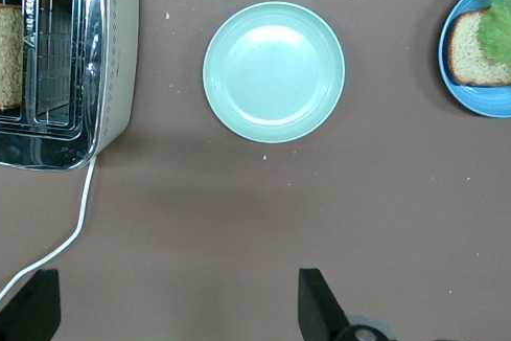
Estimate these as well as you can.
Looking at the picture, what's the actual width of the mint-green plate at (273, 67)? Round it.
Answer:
about 20cm
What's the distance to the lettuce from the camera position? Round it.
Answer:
about 53cm
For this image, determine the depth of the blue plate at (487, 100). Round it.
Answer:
about 58cm
